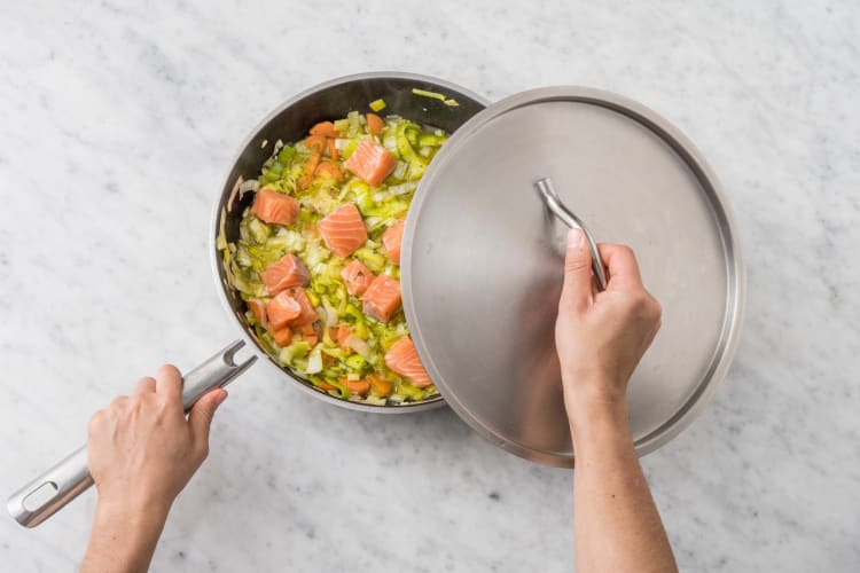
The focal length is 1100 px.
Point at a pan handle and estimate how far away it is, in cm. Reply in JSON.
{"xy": [76, 462], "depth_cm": 86.3}
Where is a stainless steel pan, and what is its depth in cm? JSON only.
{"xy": [231, 217], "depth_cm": 92.7}
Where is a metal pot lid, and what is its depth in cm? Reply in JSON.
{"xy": [522, 263], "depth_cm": 77.5}
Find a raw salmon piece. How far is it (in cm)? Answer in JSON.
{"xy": [343, 230], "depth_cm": 91.4}
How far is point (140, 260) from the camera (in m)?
0.973
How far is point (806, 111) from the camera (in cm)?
103.2
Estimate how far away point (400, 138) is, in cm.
95.0
